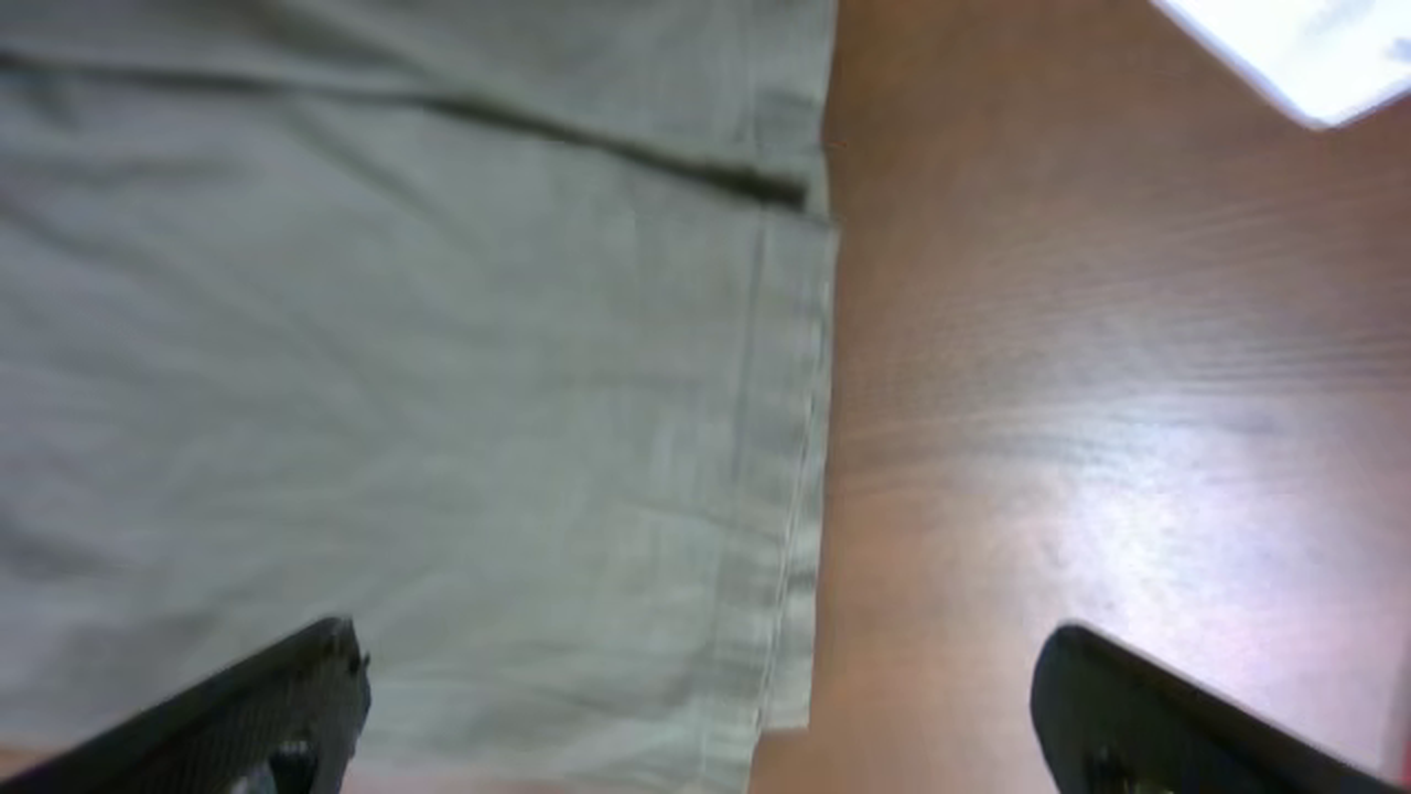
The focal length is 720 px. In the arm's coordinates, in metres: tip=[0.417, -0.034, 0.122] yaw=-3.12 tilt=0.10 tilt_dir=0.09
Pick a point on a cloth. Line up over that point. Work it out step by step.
Cloth: at (413, 331)
Going straight down, the gripper lands at: (747, 326)
Error right in the image: about -0.107 m
Error up in the image: about -0.008 m
Image right, in the arm's axes = (cos(yaw), sin(yaw)) = (cos(-3.12), sin(-3.12)) = (-1.000, -0.022)
Image up, in the arm's axes = (-sin(yaw), cos(yaw)) = (0.022, -1.000)
Move = error right * image right + error up * image up = -0.107 * (-1.000, -0.022) + (-0.008) * (0.022, -1.000) = (0.107, 0.010) m
Goal = tip + move = (0.417, -0.034) + (0.107, 0.010) = (0.524, -0.024) m
Length of the move = sqrt(0.107^2 + 0.010^2) = 0.107 m
Lined up before the move (within 0.02 m)? 0.107 >= 0.02, so no
